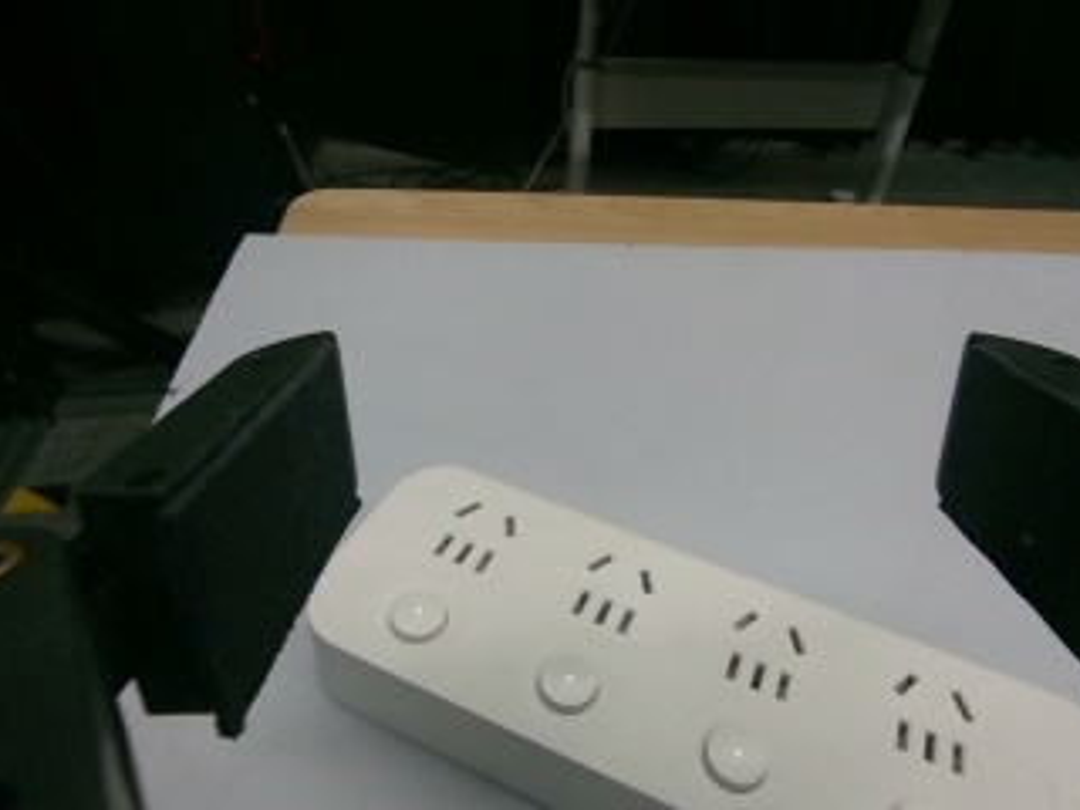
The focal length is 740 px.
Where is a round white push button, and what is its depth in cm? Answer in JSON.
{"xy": [734, 750], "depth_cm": 17.1}
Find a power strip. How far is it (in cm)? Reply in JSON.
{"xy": [619, 676], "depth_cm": 18.5}
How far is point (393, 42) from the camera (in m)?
1.660
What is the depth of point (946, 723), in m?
0.181
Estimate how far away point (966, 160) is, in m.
2.481
